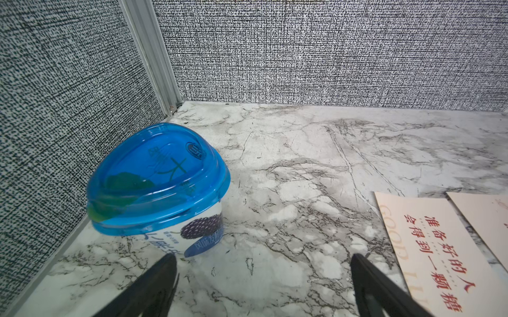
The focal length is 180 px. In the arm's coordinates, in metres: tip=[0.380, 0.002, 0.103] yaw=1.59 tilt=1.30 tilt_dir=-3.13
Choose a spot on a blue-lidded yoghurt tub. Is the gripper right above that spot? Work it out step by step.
Blue-lidded yoghurt tub: at (158, 178)
Spot straight below the gripper: (259, 304)
Offset right in the image ≈ -0.076 m
Offset up in the image ≈ 0.053 m
Image right, in the arm's axes = (cos(yaw), sin(yaw)) = (cos(1.59), sin(1.59)) = (-0.019, 1.000)
Image up, in the arm's axes = (-sin(yaw), cos(yaw)) = (-1.000, -0.019)
Move = offset right * image right + offset up * image up = -0.076 * (-0.019, 1.000) + 0.053 * (-1.000, -0.019) = (-0.052, -0.077) m
Target = tip + move = (0.380, 0.002) + (-0.052, -0.077) = (0.328, -0.075) m
Distance to move = sqrt((-0.052)^2 + (-0.077)^2) = 0.093 m
Lined up (within 0.02 m)? 0.093 >= 0.02, so no
